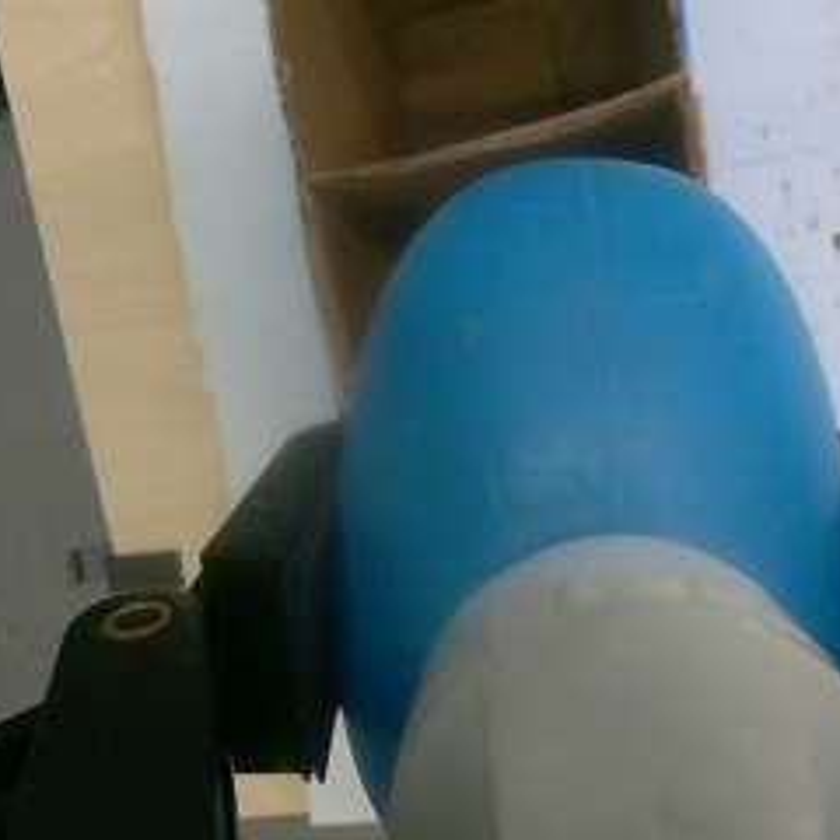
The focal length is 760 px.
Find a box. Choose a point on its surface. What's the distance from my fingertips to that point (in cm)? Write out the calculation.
Where the fingertips would meet: at (562, 471), depth ~ 11.4 cm
Box: at (439, 89), depth ~ 34.6 cm
Forward = object depth - fingertip depth = 34.6 - 11.4 = 23.2 cm
Right of the fingertips ~ -3.6 cm
Down from the fingertips ~ -15.9 cm
Total distance = sqrt(forward**2 + right**2 + down**2) = sqrt(23.2**2 + (-3.6)**2 + (-15.9)**2) = 28.4 cm
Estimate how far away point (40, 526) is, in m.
1.145
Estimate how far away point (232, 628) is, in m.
0.072
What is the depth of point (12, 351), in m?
1.111
